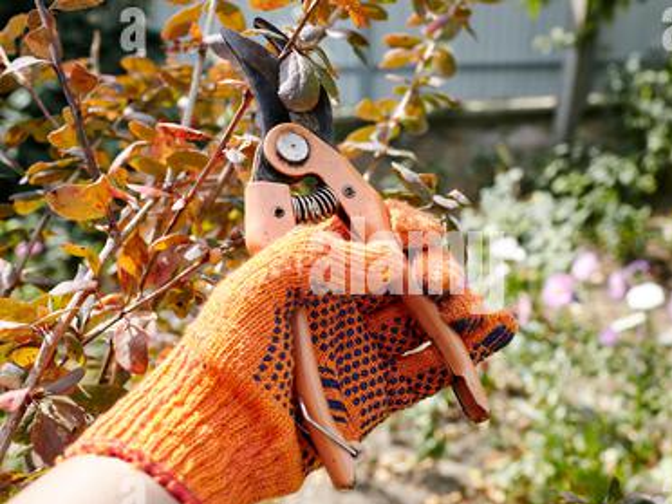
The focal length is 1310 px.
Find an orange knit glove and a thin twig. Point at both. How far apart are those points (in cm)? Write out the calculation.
Orange knit glove: pixel (250, 376), depth ≈ 48.2 cm
Thin twig: pixel (212, 161), depth ≈ 55.1 cm
Difference in the image plane ≈ 8.9 cm
Depth difference = 55.1 - 48.2 = 6.9 cm
Straight-line distance = √(difference in the image plane² + depth difference²) = √(8.9² + 6.9²) = 11.3 cm
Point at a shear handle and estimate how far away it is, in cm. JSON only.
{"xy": [308, 373], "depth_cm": 50.9}
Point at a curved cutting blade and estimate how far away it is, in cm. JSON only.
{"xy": [268, 93], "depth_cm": 54.1}
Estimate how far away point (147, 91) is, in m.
0.724
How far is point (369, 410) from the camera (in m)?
0.540
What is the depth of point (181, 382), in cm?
47.2
